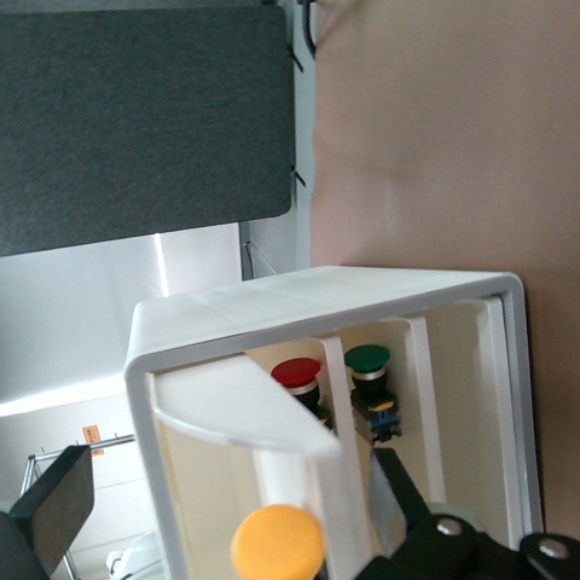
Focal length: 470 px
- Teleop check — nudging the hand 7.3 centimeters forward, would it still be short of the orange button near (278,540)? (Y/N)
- N
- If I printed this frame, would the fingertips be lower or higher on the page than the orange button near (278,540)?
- Higher
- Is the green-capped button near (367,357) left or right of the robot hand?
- Right
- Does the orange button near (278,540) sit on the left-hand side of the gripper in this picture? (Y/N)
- N
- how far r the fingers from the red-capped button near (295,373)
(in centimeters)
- 19.0 centimeters
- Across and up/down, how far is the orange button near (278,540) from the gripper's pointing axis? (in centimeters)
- Right: 1.8 centimeters, then down: 4.8 centimeters
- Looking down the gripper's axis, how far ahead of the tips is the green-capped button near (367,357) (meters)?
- 0.223 meters
